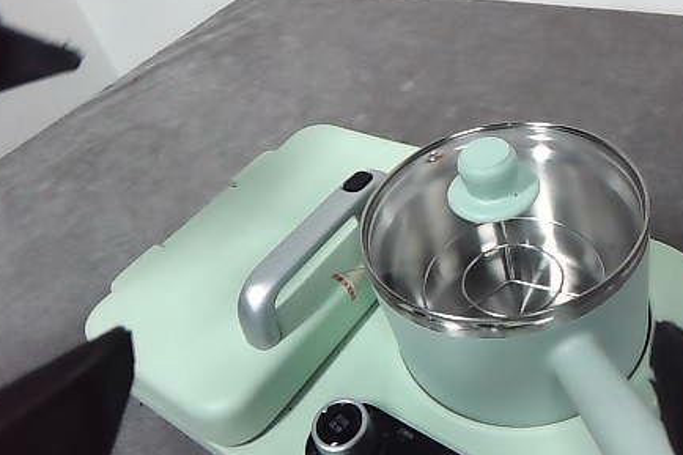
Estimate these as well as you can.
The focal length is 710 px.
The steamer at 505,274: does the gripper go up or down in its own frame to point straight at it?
You'd move down.

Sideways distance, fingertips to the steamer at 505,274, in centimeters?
Looks like 6.6 cm right.

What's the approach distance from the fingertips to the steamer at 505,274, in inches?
Estimated 10.3 in.

